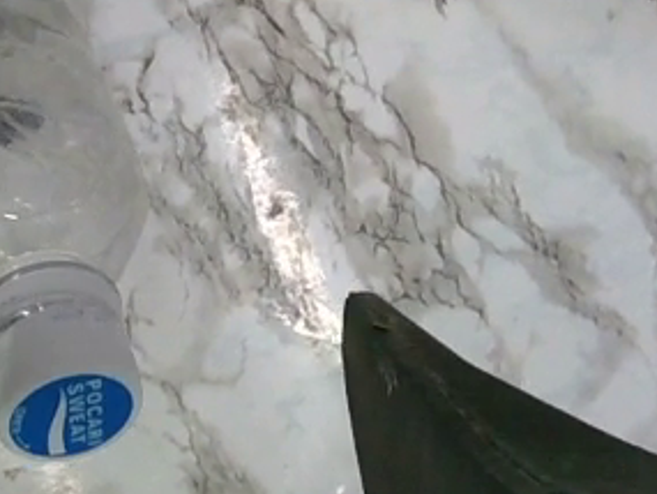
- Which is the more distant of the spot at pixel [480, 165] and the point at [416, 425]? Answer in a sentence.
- I'd go with the spot at pixel [480, 165].
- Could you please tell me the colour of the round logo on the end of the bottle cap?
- Blue with white lettering
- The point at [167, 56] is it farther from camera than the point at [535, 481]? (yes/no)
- yes
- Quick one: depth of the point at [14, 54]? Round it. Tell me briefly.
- Somewhere near 22 centimeters.
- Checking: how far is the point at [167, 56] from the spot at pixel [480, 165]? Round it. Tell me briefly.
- Around 16 centimeters, point to point.
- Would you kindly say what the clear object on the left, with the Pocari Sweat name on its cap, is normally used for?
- It is normally used for holding a drink.
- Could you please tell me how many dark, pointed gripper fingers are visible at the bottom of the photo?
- There is one dark, pointed gripper finger visible.
